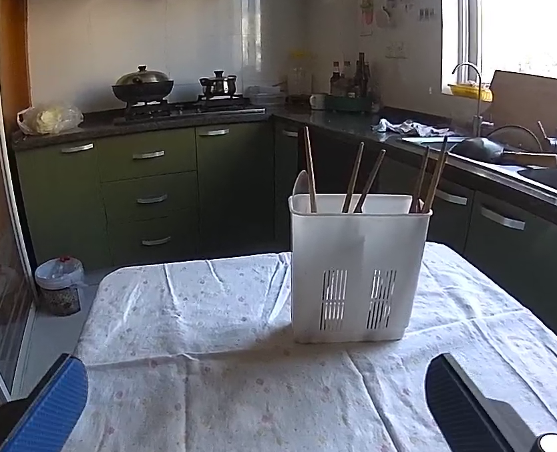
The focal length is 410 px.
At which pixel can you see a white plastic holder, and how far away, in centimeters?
[360, 268], 41.7 centimeters

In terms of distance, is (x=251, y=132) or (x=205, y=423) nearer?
(x=205, y=423)

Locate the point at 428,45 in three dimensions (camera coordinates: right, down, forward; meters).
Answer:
(0.695, -0.831, 1.678)

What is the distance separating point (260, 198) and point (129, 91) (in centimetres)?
88.3

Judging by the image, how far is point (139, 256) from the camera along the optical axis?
202.5 centimetres

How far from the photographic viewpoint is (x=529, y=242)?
2.530 feet

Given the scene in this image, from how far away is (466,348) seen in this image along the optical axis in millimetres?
436

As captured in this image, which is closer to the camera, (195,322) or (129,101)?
(195,322)

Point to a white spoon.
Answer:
(301,190)

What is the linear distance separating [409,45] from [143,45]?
1.47m

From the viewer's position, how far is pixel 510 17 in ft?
4.41

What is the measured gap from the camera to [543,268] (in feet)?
2.42

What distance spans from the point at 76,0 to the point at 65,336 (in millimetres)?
1830

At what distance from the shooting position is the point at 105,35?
203.9 centimetres

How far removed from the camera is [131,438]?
313 mm

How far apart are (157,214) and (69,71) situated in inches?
40.53

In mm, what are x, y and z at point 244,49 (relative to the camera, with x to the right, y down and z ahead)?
(-203, -1106, 2397)

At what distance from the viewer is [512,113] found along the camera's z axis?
1278 millimetres

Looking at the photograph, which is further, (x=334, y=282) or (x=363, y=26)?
(x=363, y=26)
